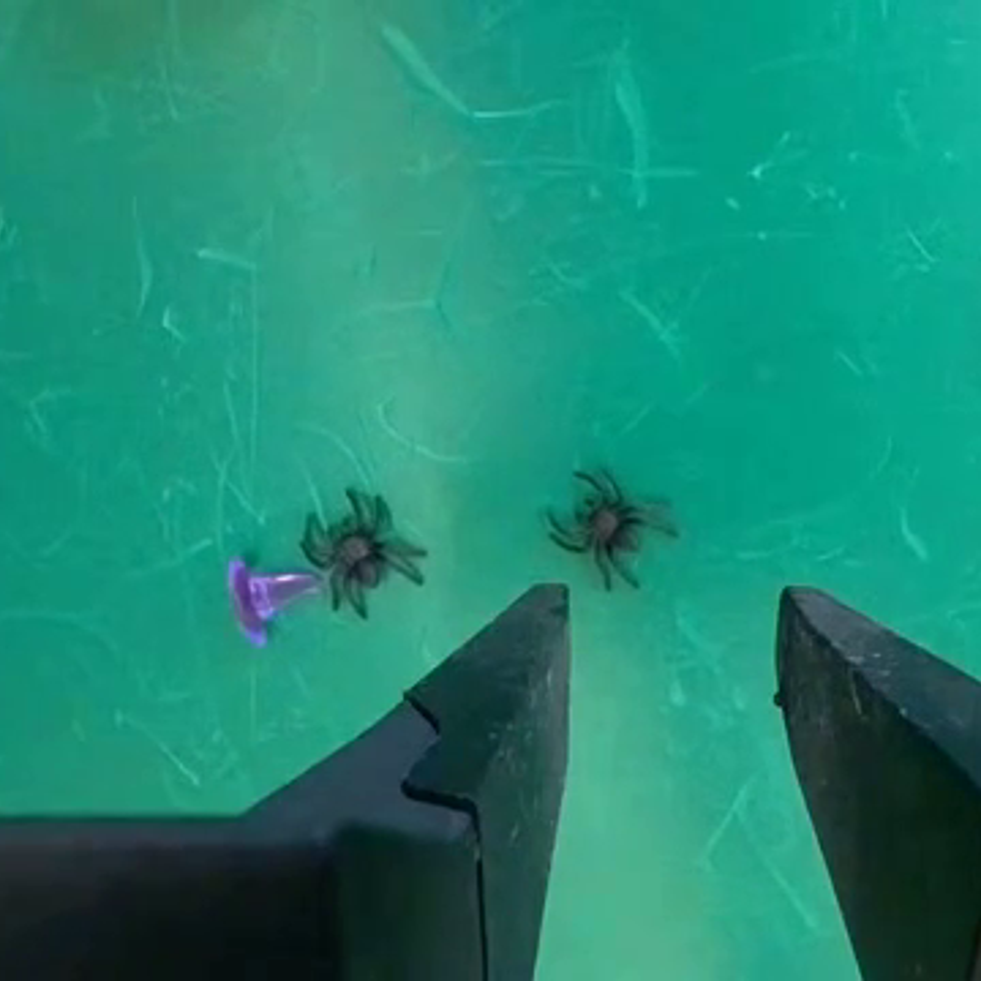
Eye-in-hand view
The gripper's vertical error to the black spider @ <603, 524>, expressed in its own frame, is 4cm down.
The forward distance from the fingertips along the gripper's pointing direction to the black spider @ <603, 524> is 13cm.
